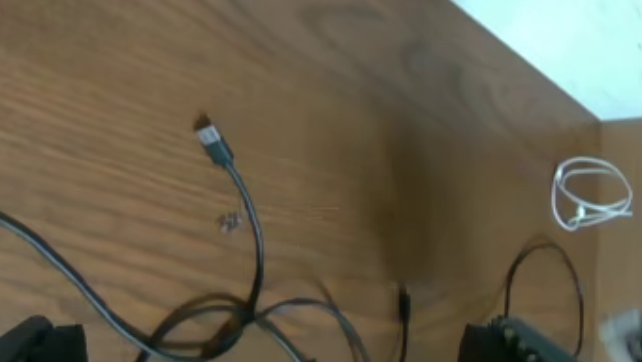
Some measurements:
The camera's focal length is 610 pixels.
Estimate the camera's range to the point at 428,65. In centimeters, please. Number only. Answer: 62.1
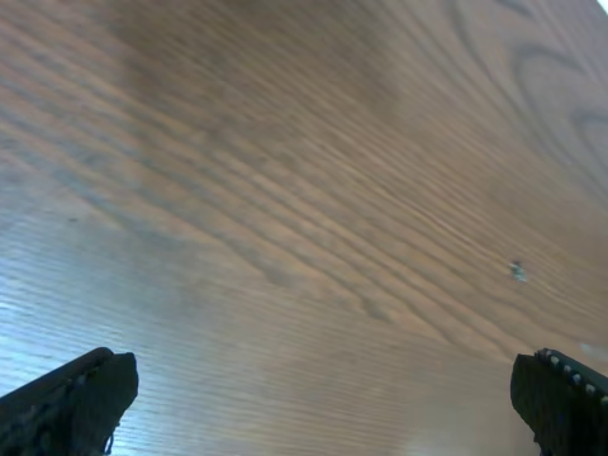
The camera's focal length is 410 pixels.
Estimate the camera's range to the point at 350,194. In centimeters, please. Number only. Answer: 28.8
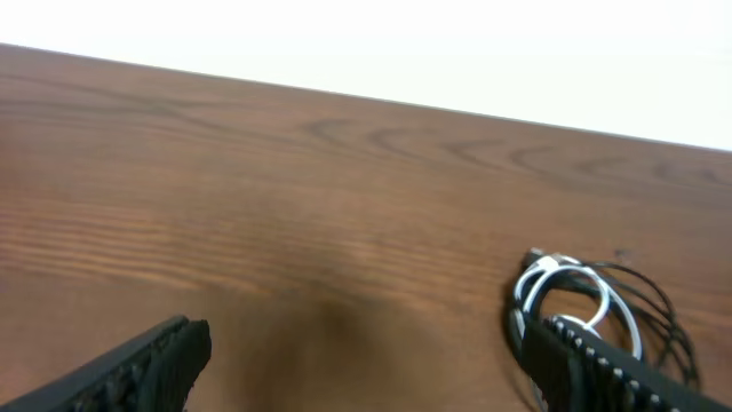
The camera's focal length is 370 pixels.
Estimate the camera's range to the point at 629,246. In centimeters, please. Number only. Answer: 43.9
